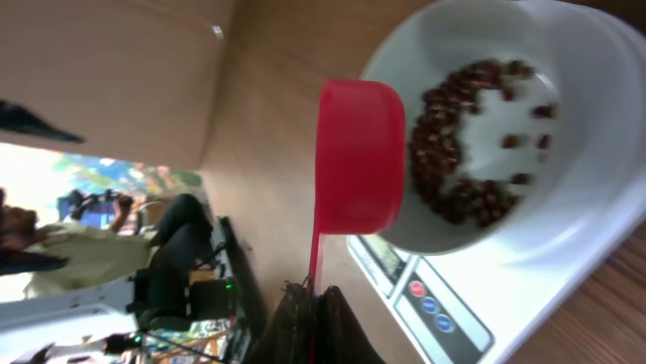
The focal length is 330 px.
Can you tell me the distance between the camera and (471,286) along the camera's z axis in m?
0.193

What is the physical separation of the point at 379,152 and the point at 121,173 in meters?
2.787

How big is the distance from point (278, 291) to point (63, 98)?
2.411 feet

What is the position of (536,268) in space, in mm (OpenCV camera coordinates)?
(109, 44, 163)

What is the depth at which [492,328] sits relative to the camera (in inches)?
7.16

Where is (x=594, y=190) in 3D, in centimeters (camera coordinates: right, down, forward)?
(11.5, 0.4, 13.6)

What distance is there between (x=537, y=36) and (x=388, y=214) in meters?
0.098

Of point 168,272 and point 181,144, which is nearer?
point 168,272

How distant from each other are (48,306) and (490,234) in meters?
0.526

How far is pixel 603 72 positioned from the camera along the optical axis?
0.136 m

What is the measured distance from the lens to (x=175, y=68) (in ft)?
2.789

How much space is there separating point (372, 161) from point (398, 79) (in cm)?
12.4

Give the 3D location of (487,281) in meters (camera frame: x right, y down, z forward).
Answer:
(0.095, 0.057, 0.185)

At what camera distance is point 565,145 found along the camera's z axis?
0.431 feet

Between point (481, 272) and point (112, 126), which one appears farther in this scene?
point (112, 126)

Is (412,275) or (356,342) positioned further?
(412,275)

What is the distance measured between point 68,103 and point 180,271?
1.930 feet

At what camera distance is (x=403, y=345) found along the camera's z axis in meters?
0.261

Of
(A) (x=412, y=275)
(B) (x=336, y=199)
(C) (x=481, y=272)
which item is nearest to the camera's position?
(B) (x=336, y=199)

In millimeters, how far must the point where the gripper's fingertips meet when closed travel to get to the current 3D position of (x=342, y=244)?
252

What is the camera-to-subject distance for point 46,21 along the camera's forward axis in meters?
0.706

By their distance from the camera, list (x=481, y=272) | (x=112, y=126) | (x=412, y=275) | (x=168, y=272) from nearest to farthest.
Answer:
(x=481, y=272) → (x=412, y=275) → (x=168, y=272) → (x=112, y=126)

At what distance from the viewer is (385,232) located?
0.177 metres

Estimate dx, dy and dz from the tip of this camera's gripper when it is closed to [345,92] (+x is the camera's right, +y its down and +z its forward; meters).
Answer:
(0.008, -0.062, 0.006)

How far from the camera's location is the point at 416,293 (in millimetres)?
233

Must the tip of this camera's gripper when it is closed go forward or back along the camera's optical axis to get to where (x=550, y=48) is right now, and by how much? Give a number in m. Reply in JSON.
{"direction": "forward", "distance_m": 0.021}

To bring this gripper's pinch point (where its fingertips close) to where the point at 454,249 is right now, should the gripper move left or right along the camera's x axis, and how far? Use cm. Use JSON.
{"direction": "right", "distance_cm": 5.6}
